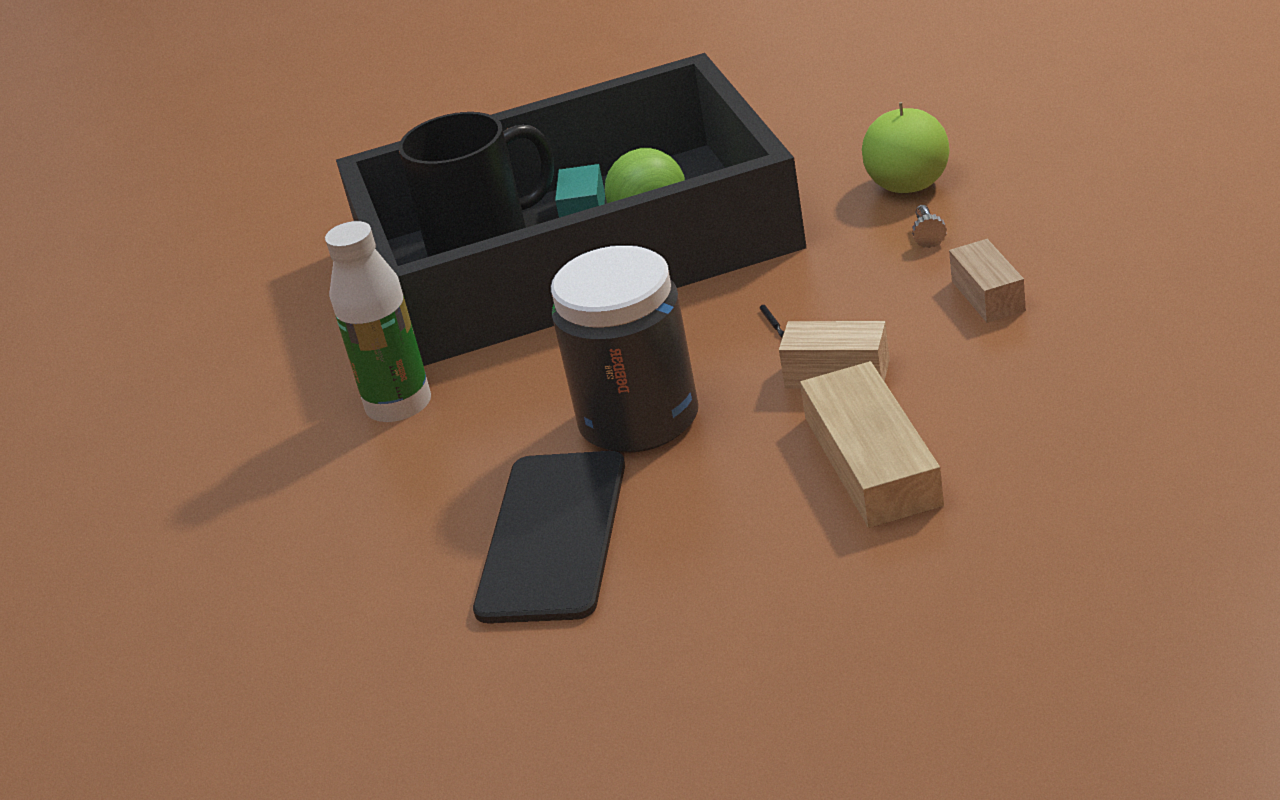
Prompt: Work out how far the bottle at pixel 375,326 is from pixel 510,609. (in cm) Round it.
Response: Approximately 24 centimeters.

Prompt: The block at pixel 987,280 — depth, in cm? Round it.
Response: Approximately 127 centimeters.

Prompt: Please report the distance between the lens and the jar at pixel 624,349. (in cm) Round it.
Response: Approximately 117 centimeters.

